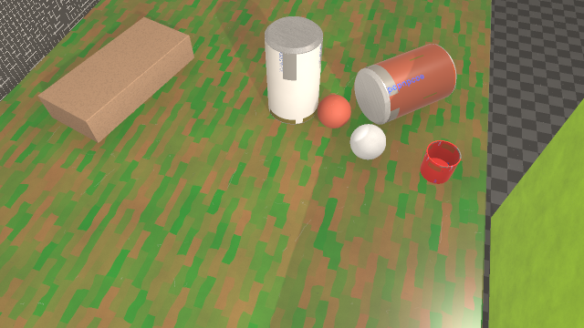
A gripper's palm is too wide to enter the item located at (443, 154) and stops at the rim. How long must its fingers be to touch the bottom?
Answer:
1.2 inches
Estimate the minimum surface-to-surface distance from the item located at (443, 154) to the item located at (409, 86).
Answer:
2.2 inches
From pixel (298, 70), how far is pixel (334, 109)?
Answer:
2.8 inches
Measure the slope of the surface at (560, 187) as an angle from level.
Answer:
90°
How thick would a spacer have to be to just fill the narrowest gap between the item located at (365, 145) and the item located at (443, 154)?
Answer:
1.8 inches
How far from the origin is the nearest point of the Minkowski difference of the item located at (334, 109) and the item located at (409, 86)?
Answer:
0.8 inches
